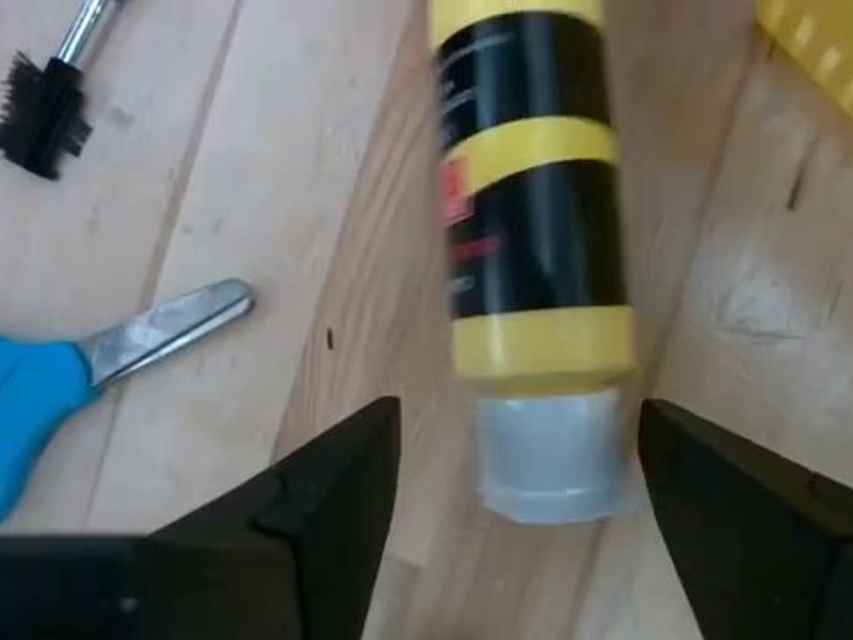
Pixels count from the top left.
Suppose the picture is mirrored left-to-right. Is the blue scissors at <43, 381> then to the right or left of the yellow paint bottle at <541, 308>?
right
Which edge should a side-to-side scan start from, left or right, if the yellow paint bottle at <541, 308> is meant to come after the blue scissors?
left
